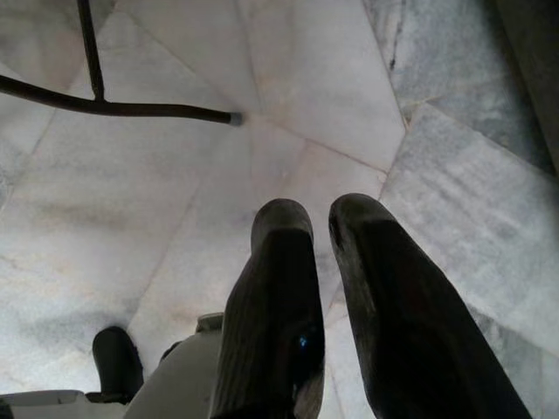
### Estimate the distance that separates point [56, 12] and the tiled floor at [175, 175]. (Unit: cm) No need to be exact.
My estimate is 42 cm.

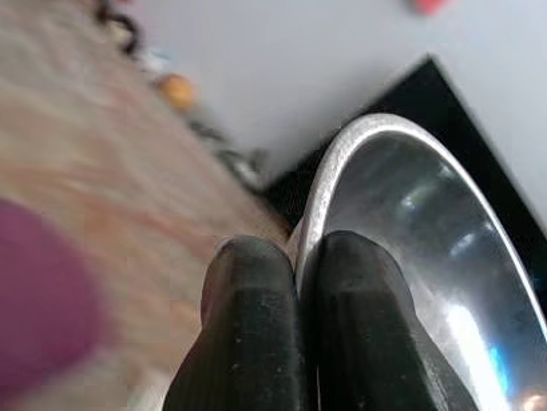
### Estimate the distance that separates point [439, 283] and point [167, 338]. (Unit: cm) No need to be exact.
My estimate is 23 cm.

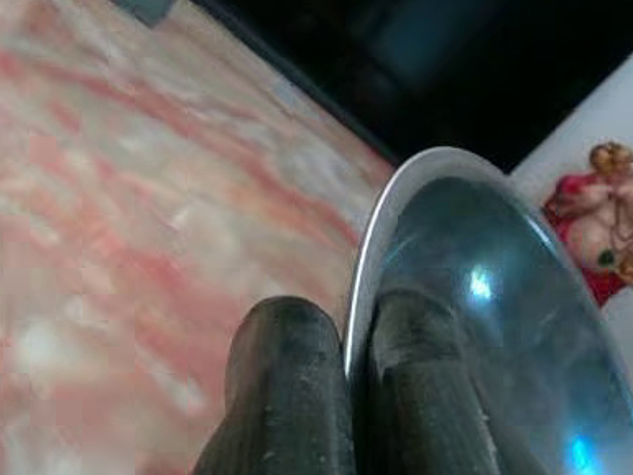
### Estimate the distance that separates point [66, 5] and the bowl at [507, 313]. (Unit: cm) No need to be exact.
My estimate is 48 cm.

